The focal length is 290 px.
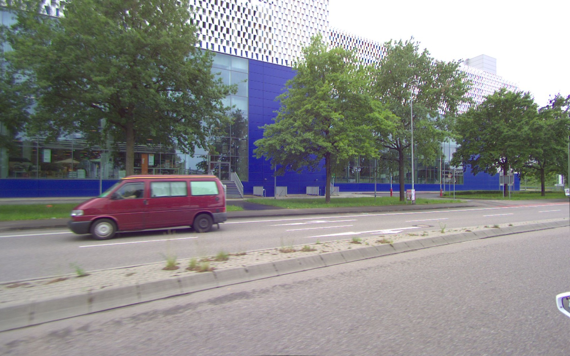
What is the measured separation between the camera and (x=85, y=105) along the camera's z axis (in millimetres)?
17885

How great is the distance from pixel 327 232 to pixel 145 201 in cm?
575

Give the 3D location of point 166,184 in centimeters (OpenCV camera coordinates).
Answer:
(-396, 13, 956)

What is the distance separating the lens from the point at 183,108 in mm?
18553

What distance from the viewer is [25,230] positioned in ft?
33.2

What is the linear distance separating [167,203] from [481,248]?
28.7 ft

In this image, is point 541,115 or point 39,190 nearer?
point 39,190

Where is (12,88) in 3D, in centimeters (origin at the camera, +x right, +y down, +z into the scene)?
(-1415, -455, 1505)

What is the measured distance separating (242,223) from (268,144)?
12.6 metres

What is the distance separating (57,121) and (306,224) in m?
16.8

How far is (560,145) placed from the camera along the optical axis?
111 feet

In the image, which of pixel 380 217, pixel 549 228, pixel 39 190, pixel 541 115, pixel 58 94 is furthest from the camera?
pixel 541 115

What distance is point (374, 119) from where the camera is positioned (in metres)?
22.3

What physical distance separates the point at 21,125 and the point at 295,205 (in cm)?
1809

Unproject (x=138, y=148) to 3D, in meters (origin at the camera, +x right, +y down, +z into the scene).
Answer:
(-16.06, -3.26, 31.55)

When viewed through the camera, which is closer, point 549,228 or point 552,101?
point 549,228

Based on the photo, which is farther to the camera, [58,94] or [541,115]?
[541,115]

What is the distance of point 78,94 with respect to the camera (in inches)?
612

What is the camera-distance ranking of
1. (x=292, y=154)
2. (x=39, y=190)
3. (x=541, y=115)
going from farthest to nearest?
(x=541, y=115) > (x=39, y=190) > (x=292, y=154)

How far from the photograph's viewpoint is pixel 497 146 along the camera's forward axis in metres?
36.1

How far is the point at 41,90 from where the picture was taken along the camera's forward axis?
15765 millimetres

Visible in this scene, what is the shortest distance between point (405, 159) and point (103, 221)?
1071 inches

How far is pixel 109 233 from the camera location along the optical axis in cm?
951
